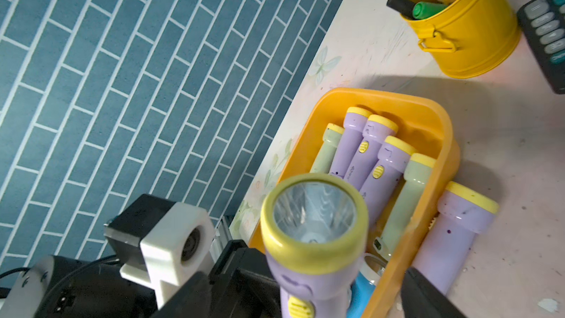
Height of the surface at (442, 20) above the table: 0.108 metres
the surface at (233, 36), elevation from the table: 0.201 metres
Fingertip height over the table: 0.237 metres
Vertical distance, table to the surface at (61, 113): 0.435 metres
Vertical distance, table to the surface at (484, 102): 0.000 metres
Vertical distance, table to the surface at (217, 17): 0.251 metres
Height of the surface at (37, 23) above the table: 0.514 metres
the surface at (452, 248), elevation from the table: 0.036 metres
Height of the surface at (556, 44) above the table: 0.025 metres
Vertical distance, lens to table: 0.308 metres
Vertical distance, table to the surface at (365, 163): 0.046 metres
